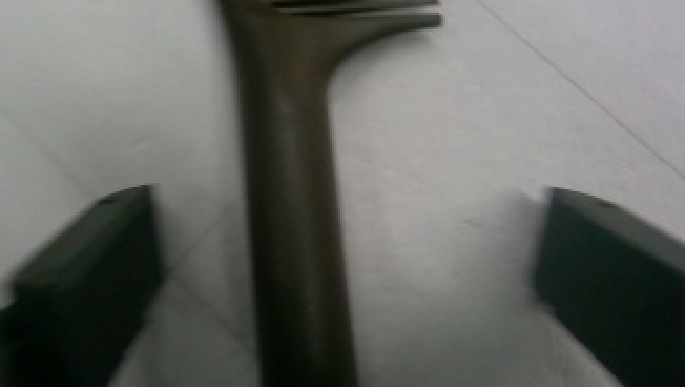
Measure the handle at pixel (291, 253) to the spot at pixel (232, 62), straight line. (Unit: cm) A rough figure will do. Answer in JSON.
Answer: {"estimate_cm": 5}
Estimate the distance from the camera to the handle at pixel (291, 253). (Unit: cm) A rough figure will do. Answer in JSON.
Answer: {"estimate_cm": 9}
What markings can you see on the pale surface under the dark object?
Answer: thin, straight dark lines
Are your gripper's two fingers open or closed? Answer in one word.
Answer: open
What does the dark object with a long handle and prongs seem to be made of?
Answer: plastic or metal, hard to tell
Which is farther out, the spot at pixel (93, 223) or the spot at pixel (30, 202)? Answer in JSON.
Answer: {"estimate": "spot at pixel (30, 202)"}
